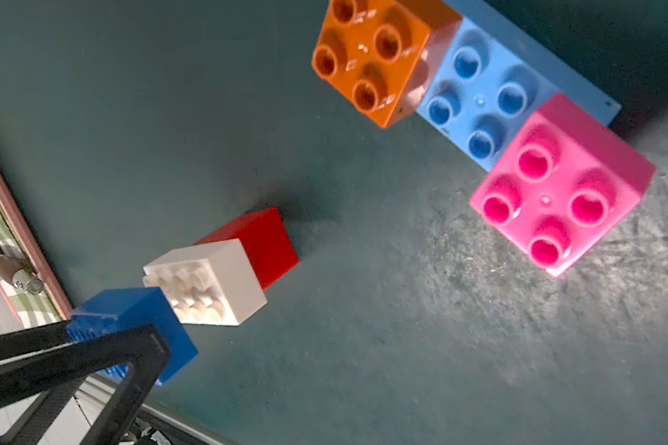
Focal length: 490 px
> Which half of the frame is the worse place to drop a tool that must not touch the pink brick seen at [566, 183], left or right?
right
> If the image were flipped only top to bottom, which side of the pink brick seen at [566, 183] would the orange brick seen at [388, 25] be on, left or right?
left
> If I put my fingers on the right side of the orange brick seen at [388, 25], from the camera's view, are they between the orange brick seen at [388, 25] and the light blue brick seen at [499, 77]?
yes
